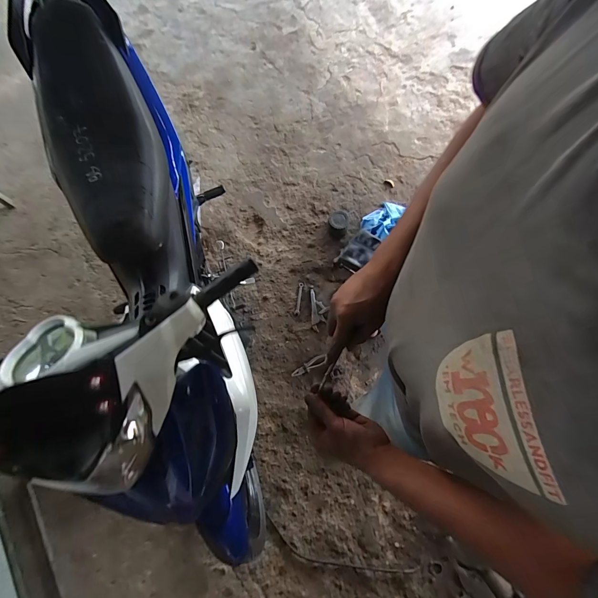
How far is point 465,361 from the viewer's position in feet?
0.791

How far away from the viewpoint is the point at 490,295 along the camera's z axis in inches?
9.01

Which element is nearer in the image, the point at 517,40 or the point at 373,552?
the point at 517,40

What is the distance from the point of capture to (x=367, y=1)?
6.667 feet

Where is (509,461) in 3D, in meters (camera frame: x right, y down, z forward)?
(0.136, 0.105, 0.213)

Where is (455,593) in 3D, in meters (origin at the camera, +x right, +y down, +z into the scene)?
(0.568, 1.069, 1.191)

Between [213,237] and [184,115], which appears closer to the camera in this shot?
[213,237]

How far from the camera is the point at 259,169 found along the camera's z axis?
169.9cm

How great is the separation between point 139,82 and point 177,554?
1.638 m

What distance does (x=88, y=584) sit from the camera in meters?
1.225

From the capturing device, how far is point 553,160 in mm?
198

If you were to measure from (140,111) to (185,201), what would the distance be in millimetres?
301

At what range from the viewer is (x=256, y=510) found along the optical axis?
112.1cm

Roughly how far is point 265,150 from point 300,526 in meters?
1.721

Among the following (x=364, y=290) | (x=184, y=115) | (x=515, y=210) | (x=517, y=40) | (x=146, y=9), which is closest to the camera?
(x=515, y=210)

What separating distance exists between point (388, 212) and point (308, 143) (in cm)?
57.9

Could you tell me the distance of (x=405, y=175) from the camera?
5.499 ft

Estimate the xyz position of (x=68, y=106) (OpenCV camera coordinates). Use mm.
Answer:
(-575, -481, 822)

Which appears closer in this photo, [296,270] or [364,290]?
[364,290]

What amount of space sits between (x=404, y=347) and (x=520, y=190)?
0.197m

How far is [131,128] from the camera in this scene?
0.884m

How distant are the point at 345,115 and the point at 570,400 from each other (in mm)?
1909

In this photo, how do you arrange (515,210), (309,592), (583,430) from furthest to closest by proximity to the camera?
(309,592), (515,210), (583,430)
